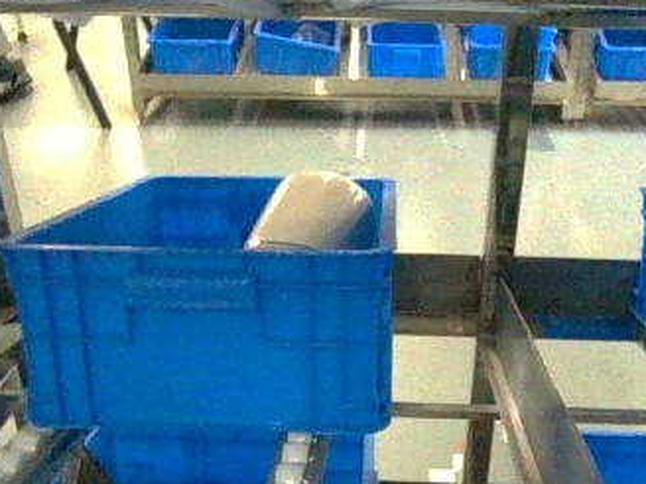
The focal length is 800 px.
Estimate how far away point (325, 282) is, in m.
0.63
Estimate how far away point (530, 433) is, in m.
0.70
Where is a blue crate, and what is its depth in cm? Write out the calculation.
Location: (160, 325)
Endpoints: (18, 303), (390, 306)
Size in pixels = √((390 - 18)² + (306 - 303)²) = 372 px
True size ≈ 29.9 cm
Distance = focal length · true size / size in pixels = 800 · 29.9 / 372 = 64.3 cm
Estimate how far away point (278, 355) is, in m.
0.65
